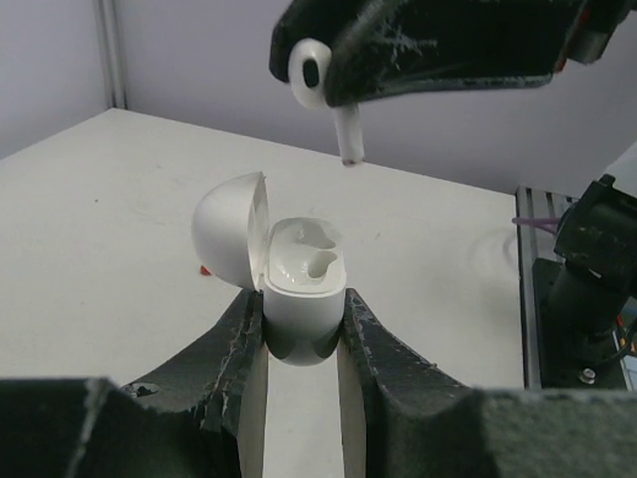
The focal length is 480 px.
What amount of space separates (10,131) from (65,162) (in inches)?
4.19

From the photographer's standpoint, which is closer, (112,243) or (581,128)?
(112,243)

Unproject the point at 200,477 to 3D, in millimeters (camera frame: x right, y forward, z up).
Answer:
(-15, 59, -30)

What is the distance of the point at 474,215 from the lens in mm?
659

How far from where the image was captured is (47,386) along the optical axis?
34 millimetres

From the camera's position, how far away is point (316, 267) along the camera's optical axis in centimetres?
12.1

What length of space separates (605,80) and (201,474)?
29.75 inches

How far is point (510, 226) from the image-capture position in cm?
64.3

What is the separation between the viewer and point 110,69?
84.7cm

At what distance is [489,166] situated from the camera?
0.75 metres

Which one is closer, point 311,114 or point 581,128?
point 581,128

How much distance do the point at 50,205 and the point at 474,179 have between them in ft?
2.00

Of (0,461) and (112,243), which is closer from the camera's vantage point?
(0,461)

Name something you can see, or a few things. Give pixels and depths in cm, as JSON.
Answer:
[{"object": "white charging case", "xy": [304, 293], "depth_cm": 11.2}]

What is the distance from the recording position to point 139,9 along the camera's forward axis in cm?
79.2

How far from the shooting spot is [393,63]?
4.54 inches

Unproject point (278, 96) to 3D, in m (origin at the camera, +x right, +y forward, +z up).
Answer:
(-0.066, 0.797, 0.237)

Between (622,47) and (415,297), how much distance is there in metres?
0.44
